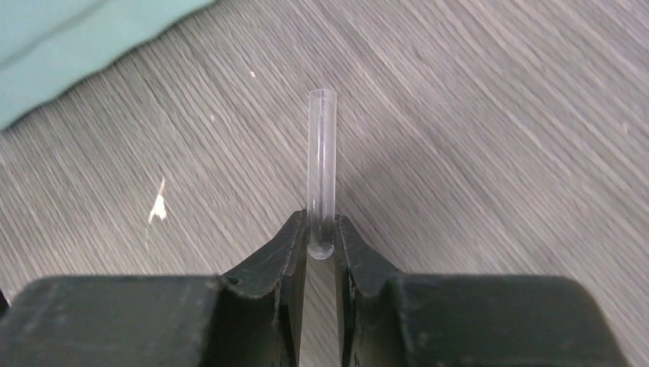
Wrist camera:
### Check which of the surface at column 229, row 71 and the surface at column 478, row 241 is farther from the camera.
The surface at column 229, row 71 is deeper.

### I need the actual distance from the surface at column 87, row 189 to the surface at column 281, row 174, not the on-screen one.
roughly 10.7cm

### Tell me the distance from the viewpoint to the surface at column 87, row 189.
17.5cm from the camera.

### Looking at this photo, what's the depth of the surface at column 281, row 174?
Roughly 16.0cm.

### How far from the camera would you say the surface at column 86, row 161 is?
Looks like 17.7cm.

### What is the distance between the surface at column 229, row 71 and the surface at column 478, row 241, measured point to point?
Around 14.5cm, point to point.

